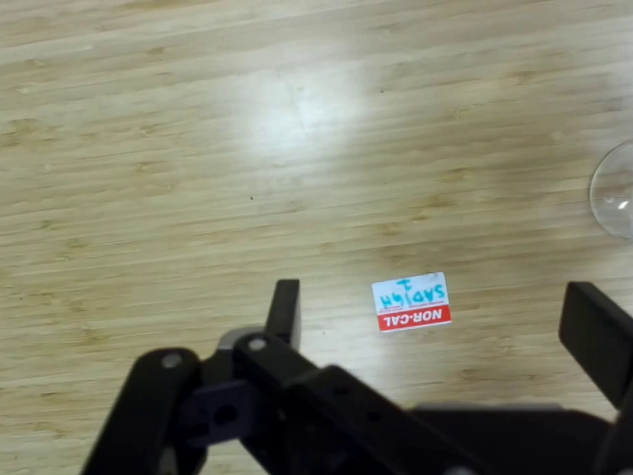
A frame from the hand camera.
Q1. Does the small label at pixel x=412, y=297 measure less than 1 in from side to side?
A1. nope

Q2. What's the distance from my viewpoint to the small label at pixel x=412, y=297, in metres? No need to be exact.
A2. Looks like 0.34 m.

